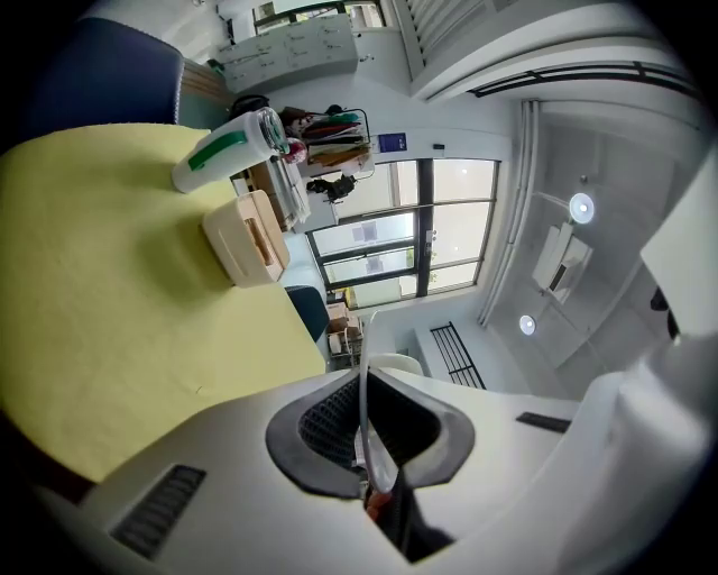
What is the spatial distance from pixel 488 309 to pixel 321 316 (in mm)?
5704

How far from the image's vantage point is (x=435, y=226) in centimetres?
358.1

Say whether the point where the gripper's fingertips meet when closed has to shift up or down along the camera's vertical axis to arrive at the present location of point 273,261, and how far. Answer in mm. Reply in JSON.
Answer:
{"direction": "up", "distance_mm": 111}

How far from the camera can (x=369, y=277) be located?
4223 mm

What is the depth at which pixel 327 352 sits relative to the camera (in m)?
3.402

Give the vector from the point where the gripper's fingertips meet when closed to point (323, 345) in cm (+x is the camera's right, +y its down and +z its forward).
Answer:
(-77.4, 114.6, 318.3)

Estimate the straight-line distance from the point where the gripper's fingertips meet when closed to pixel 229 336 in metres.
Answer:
0.397

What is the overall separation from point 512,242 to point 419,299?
286.7 cm

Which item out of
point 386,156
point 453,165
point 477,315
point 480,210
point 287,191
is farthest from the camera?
point 477,315

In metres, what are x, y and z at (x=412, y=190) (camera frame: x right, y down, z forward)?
(1.019, -1.929, 3.094)

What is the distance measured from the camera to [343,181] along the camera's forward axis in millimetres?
2278

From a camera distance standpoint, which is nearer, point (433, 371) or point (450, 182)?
point (450, 182)

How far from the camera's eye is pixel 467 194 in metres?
3.176

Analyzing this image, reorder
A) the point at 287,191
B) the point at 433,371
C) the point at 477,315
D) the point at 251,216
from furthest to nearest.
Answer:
the point at 477,315, the point at 433,371, the point at 287,191, the point at 251,216

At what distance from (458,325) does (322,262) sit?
4.813m

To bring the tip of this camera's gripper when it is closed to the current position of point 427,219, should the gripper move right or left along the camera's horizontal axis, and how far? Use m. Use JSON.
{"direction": "right", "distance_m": 1.434}

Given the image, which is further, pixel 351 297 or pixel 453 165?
pixel 351 297

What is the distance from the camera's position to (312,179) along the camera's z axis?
248.3 centimetres

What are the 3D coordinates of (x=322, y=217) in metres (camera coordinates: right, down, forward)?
(-0.654, -1.154, 2.703)

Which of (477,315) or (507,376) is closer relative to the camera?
(507,376)

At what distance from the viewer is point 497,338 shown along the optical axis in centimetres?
458.2

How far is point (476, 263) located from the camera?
4366 millimetres

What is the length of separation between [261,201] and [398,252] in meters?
3.763

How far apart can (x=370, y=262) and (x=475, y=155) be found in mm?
3170

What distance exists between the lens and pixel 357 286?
14.378ft

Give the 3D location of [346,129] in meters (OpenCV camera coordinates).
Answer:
(-0.204, -2.056, 1.767)

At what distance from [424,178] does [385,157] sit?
969 mm
